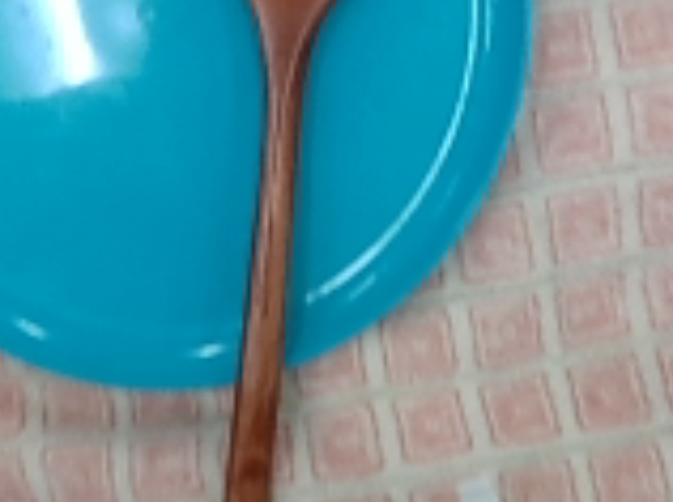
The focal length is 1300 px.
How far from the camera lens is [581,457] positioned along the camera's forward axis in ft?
1.031

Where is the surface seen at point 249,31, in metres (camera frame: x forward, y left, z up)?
(0.314, 0.021, 0.052)

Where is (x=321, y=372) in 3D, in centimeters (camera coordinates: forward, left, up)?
(31.7, 0.4, -3.0)

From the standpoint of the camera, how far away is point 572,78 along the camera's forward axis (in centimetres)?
31.8

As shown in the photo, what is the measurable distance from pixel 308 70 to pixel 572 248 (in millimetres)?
77

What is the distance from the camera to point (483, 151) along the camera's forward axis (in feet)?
1.007

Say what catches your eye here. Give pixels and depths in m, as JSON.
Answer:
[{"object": "plate", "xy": [57, 121], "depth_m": 0.318}]

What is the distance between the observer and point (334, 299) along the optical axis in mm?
312

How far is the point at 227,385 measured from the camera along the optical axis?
0.315 meters

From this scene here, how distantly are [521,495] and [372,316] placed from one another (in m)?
0.056

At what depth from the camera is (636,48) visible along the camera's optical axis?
0.316 m

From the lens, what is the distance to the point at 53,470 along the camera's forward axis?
0.321 m

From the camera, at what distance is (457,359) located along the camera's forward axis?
1.040 feet

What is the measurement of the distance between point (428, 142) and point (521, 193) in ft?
0.085

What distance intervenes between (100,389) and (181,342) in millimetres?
26
